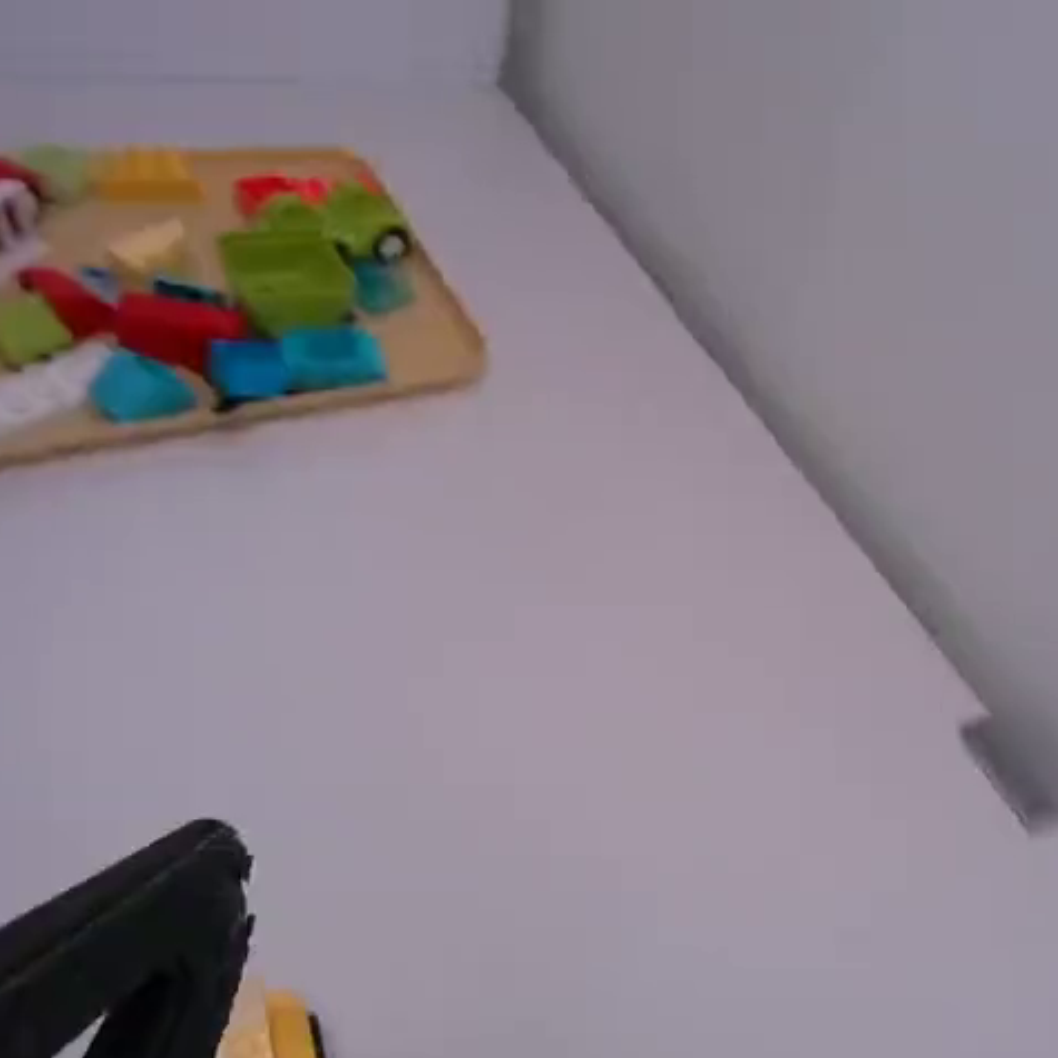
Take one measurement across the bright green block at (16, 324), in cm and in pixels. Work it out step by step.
Physical span: about 3.7 cm
Opposite edges: (4, 297), (34, 361)
Span in the image = sqrt((34 - 4)^2 + (361 - 297)^2) = 71 px
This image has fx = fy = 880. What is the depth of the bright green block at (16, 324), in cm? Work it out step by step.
Depth = focal length * physical span / span in the image = 880 * 3.7 / 71 = 45.9 cm
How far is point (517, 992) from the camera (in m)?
0.341
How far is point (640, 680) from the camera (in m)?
0.449
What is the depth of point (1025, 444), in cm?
47.1
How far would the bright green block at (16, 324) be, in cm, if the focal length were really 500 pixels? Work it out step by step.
Depth = focal length * physical span / span in the image = 500 * 3.7 / 71 = 26.1 cm
